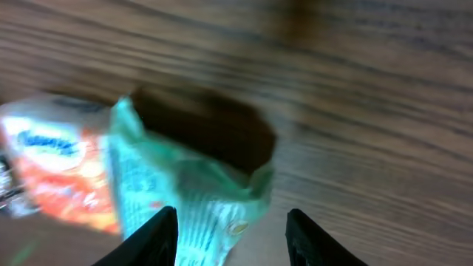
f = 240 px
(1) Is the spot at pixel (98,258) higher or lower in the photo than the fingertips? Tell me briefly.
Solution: In the photo, the spot at pixel (98,258) appears lower than the fingertips.
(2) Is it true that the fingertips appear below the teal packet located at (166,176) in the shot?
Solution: Yes.
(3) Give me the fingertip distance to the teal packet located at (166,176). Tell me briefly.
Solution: Looks like 3.2 centimeters.
